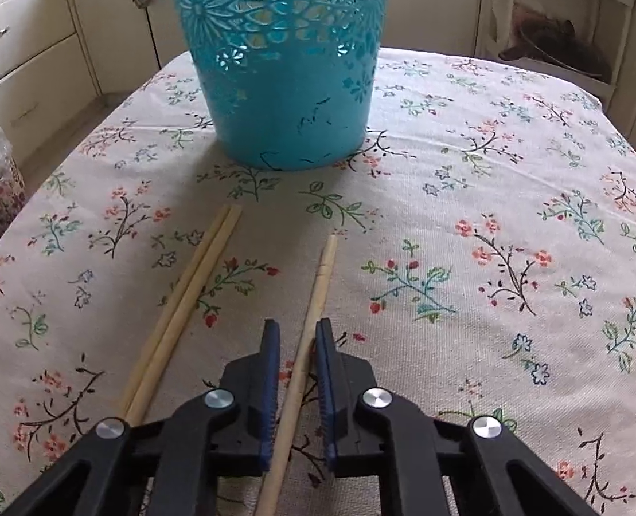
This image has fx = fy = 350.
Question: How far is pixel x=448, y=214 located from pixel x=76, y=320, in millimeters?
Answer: About 192 millimeters.

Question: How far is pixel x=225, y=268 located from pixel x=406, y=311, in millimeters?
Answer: About 81 millimeters.

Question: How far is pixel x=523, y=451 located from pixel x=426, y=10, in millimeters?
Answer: About 1097 millimeters.

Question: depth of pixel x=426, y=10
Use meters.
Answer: About 0.802 meters.

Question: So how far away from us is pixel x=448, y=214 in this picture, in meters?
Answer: About 0.175 meters.

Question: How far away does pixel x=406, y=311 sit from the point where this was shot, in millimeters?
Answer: About 140 millimeters.

